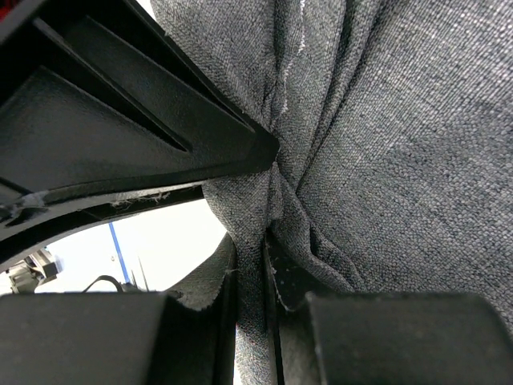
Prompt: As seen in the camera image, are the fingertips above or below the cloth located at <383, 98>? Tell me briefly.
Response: The fingertips appear below the cloth located at <383, 98> in the camera image.

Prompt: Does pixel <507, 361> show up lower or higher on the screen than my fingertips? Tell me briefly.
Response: Pixel <507, 361> is lower in the image.

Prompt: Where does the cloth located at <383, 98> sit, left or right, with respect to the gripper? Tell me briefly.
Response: Compared with the jaws, the cloth located at <383, 98> is off to the right.

